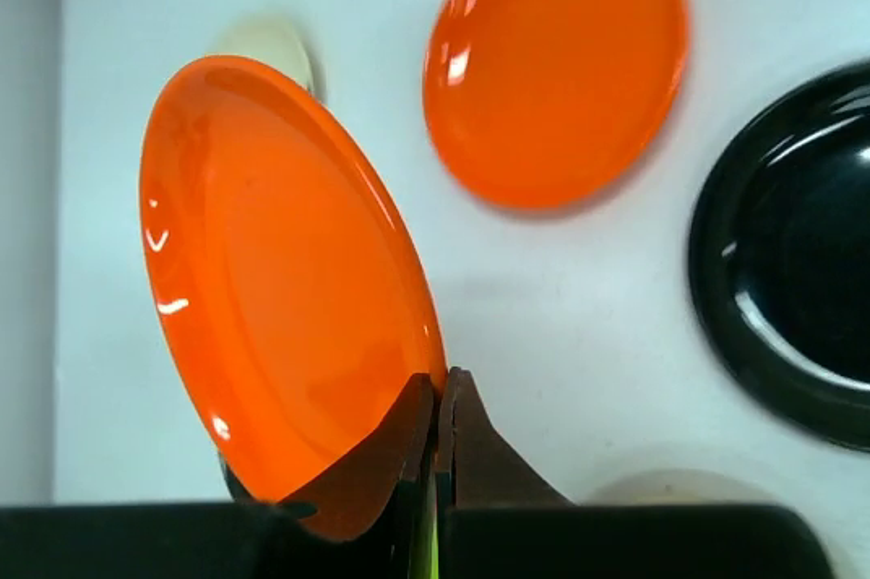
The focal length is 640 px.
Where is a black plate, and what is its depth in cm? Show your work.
Position in the image: (838, 240)
Opposite edges: (835, 72), (835, 441)
Size in pixels = 441 − 72 = 369 px
Actual size ≈ 14.6 cm
Depth = focal length × actual size ÷ size in pixels = 640 × 14.6 ÷ 369 = 25.3 cm
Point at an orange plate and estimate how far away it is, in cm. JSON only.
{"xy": [559, 42], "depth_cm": 33.3}
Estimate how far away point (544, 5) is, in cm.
33.7
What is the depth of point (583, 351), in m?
0.327
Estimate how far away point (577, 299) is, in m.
0.330
